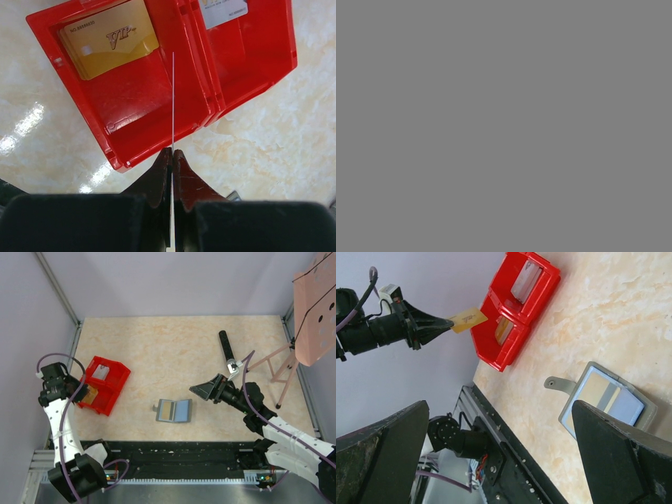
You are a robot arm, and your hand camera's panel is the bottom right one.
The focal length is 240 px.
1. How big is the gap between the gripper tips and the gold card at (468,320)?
Approximately 16.6 in.
